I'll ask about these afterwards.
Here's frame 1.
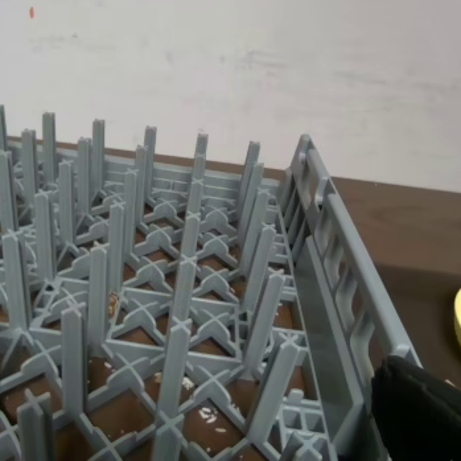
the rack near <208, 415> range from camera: 0.264 m
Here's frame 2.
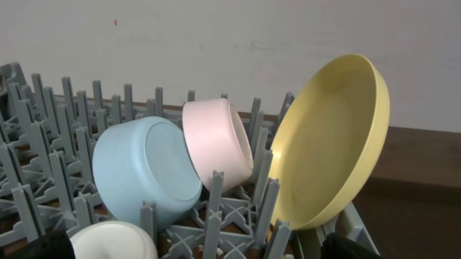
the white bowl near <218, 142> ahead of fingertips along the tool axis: 0.183 m
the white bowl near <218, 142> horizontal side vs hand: right
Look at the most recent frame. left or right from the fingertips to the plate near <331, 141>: right
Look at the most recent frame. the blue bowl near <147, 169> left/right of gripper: left
